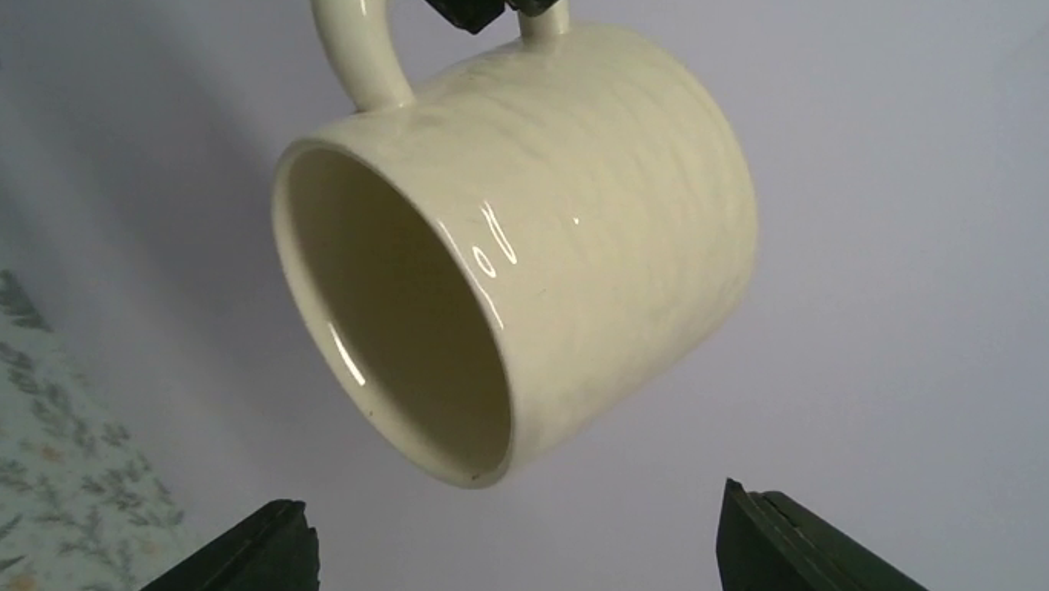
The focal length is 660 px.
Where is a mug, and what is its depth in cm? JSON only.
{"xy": [517, 223], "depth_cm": 12.3}
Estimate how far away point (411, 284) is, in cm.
19.0
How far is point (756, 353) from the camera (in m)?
0.465
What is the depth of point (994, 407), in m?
0.453
